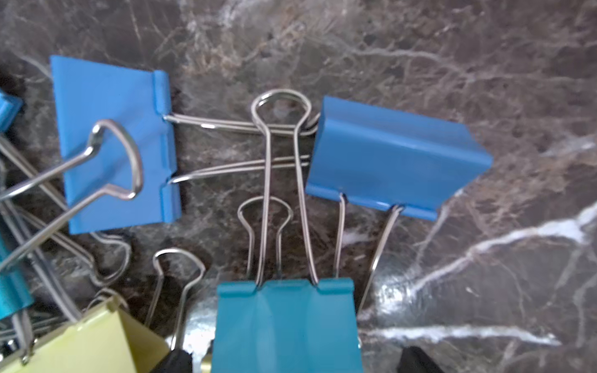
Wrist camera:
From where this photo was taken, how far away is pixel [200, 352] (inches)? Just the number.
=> 4.6
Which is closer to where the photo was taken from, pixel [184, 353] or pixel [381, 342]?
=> pixel [184, 353]
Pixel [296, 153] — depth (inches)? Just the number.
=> 4.2
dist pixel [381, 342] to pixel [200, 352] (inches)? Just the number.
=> 3.1
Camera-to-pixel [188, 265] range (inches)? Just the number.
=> 4.5
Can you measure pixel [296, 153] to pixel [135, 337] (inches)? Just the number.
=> 3.4
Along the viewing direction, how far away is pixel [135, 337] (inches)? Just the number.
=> 3.8
